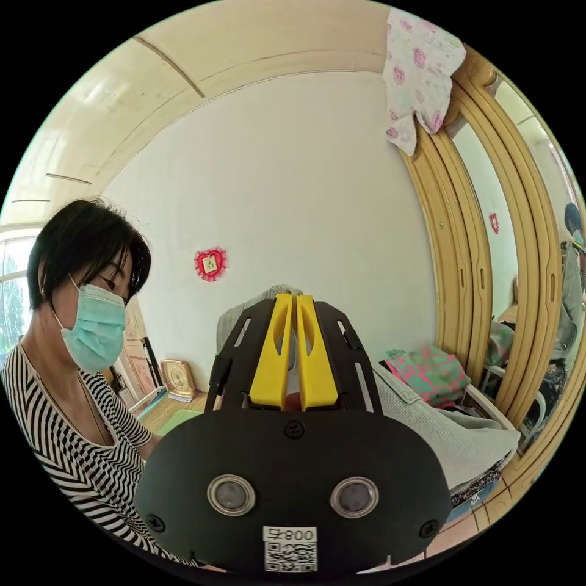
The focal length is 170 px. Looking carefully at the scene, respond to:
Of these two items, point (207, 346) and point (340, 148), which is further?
point (207, 346)

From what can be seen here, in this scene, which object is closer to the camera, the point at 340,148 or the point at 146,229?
the point at 340,148

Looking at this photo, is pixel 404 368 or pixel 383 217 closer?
pixel 404 368

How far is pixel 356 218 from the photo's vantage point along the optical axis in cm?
85.8

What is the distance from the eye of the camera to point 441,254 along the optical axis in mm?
653

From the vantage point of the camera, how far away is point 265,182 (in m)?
0.905

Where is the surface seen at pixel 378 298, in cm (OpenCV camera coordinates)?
(49.4, 1.3, 90.7)

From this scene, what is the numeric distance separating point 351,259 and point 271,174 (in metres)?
0.714

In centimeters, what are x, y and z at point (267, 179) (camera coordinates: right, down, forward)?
(-15.1, -72.3, 90.0)

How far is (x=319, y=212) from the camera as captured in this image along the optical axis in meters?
0.889

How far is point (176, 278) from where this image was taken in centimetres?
110.2

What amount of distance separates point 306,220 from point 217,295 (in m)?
0.731

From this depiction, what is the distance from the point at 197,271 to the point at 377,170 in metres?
1.331

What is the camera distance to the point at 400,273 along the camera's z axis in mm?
857

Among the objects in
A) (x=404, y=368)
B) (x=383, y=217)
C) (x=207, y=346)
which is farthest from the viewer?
(x=207, y=346)

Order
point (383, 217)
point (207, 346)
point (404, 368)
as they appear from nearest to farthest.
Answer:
point (404, 368)
point (383, 217)
point (207, 346)

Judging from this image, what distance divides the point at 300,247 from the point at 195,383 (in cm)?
143.3

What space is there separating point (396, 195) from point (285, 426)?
1.143 meters

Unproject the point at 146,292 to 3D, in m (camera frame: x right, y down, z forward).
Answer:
(-1.288, -0.034, 1.184)

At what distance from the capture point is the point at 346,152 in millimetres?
791

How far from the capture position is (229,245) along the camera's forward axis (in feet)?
3.281

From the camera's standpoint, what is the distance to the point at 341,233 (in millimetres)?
888

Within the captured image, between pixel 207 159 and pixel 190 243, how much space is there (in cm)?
66.2
